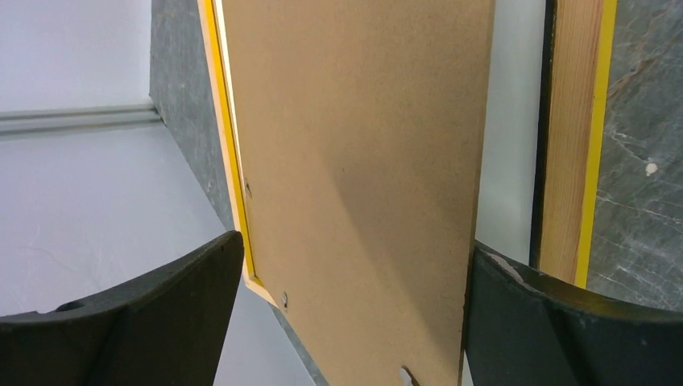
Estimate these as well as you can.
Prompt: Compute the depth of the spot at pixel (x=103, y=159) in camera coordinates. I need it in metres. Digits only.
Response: 0.552

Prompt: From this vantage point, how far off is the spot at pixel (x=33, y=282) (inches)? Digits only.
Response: 16.2

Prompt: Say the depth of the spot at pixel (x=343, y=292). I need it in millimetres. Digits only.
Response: 196

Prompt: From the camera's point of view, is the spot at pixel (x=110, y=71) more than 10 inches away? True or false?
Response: True

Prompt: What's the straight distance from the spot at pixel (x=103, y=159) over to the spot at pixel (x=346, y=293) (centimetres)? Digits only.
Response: 54.1

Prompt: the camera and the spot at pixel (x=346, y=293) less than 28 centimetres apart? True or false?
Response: True

